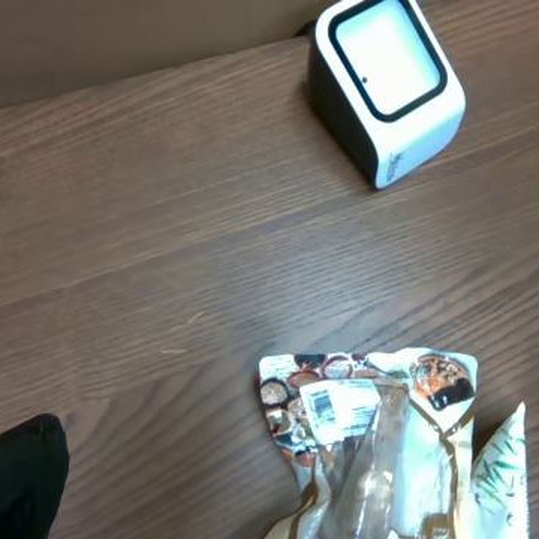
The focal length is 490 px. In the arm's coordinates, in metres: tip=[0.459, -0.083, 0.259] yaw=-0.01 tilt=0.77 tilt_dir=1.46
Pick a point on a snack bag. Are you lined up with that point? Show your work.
Snack bag: at (369, 413)
Where the gripper would land if lowered straight down: (276, 431)
Offset right in the picture ≈ 0.058 m
Offset up in the picture ≈ 0.012 m
Picture right, in the arm's axes = (cos(yaw), sin(yaw)) = (cos(-0.01), sin(-0.01)) = (1.000, -0.010)
Picture up, in the arm's axes = (-sin(yaw), cos(yaw)) = (0.010, 1.000)
Move = offset right * picture right + offset up * picture up = 0.058 * (1.000, -0.010) + 0.012 * (0.010, 1.000) = (0.058, 0.011) m
Target = tip + move = (0.459, -0.083) + (0.058, 0.011) = (0.517, -0.072) m
Distance to move = sqrt(0.058^2 + 0.011^2) = 0.059 m
Lined up (within 0.02 m)? 0.059 >= 0.02, so no
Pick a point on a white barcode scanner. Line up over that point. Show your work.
White barcode scanner: at (385, 90)
Where the gripper would land if lowered straight down: (276, 431)
Offset right in the picture ≈ 0.070 m
Offset up in the picture ≈ 0.235 m
Picture right, in the arm's axes = (cos(yaw), sin(yaw)) = (cos(-0.01), sin(-0.01)) = (1.000, -0.010)
Picture up, in the arm's axes = (-sin(yaw), cos(yaw)) = (0.010, 1.000)
Move = offset right * picture right + offset up * picture up = 0.070 * (1.000, -0.010) + 0.235 * (0.010, 1.000) = (0.072, 0.234) m
Target = tip + move = (0.459, -0.083) + (0.072, 0.234) = (0.531, 0.151) m
Distance to move = sqrt(0.072^2 + 0.234^2) = 0.245 m
Lined up to begin with (within 0.02 m)? 0.245 >= 0.02, so no
